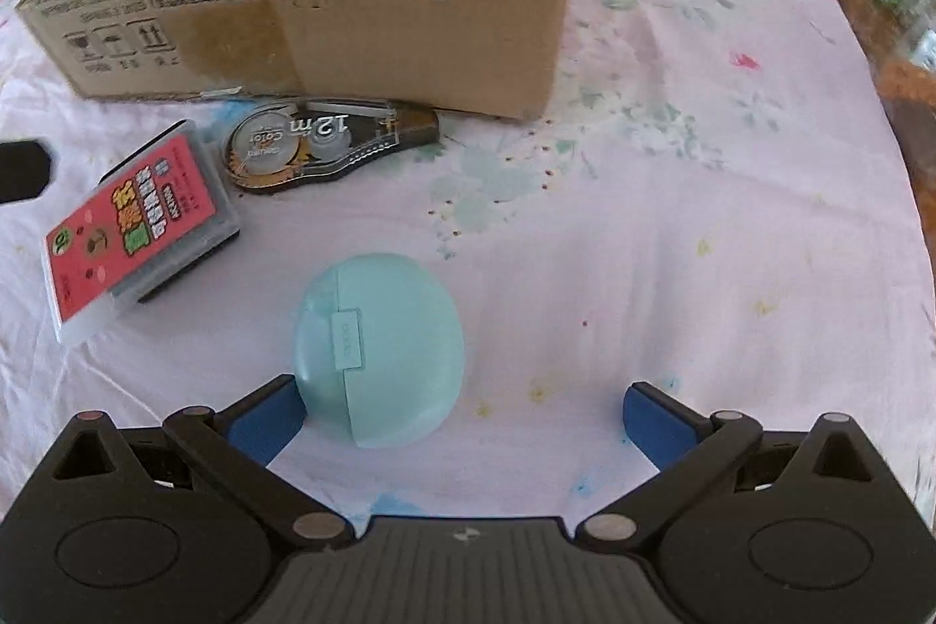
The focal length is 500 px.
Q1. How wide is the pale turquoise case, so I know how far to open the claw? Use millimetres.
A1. Around 50 mm

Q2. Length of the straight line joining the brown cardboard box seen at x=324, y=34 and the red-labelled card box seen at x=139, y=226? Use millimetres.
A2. Around 96 mm

